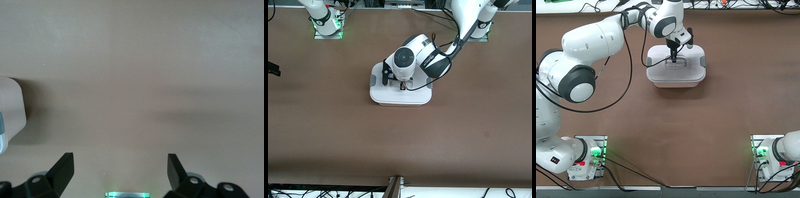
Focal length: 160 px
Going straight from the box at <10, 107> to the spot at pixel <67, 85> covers 17.6 cm.
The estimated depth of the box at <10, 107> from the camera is 47.5 cm.
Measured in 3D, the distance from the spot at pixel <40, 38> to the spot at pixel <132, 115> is 39.8 cm.
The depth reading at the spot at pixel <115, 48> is 52.1 cm.
